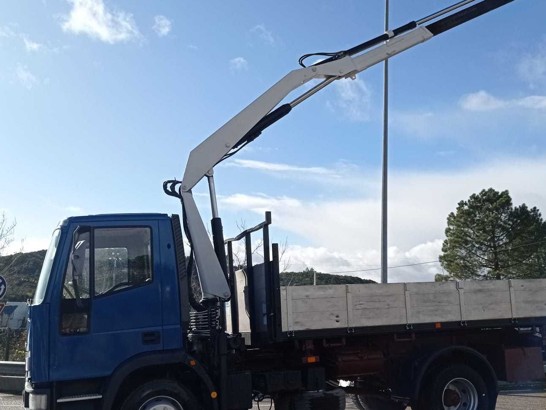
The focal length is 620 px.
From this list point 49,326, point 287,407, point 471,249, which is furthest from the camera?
point 471,249

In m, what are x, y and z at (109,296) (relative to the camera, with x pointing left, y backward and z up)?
(1.67, -6.40, -0.94)

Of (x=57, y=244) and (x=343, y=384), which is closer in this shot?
(x=57, y=244)

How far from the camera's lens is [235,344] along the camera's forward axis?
7131 mm

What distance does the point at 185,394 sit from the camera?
6484mm

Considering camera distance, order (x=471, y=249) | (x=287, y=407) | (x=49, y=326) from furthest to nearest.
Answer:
(x=471, y=249) > (x=287, y=407) > (x=49, y=326)

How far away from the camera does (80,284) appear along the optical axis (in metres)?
6.31

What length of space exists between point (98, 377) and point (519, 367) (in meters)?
5.40

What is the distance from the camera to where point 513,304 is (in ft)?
26.2

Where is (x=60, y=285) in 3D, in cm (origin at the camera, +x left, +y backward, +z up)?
(213, -629, -81)

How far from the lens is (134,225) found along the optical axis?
6665 millimetres

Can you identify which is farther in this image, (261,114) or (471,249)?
(471,249)

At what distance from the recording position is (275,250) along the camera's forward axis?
713cm

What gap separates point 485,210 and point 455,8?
1265 inches

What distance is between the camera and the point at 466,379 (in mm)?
7746

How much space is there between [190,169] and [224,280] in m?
1.47

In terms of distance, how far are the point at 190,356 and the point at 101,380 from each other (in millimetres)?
944

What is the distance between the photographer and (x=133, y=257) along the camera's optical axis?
659cm

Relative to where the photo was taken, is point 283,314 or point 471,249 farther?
point 471,249

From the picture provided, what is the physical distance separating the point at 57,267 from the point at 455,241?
36921mm

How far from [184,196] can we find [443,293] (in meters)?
3.42

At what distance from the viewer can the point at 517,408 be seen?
9.41m

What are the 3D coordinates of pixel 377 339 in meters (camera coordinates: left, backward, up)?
(-1.31, -7.64, -1.68)
